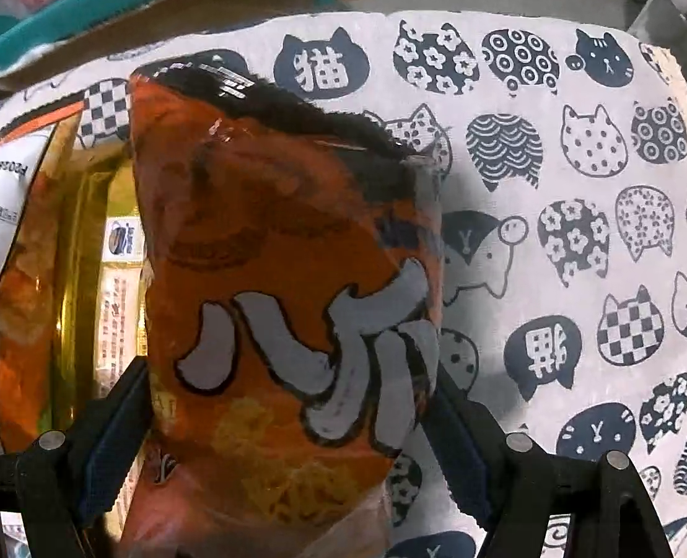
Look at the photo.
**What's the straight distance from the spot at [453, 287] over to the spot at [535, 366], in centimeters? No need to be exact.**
Roughly 5 centimeters.

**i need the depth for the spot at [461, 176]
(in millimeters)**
Roughly 147 millimeters.

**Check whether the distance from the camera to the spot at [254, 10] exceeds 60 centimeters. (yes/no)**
No.

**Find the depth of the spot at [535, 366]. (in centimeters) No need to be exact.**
Roughly 14 centimeters.

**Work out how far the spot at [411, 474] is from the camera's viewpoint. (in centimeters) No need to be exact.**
Roughly 14 centimeters.

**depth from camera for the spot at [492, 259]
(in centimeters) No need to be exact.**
Roughly 15 centimeters.

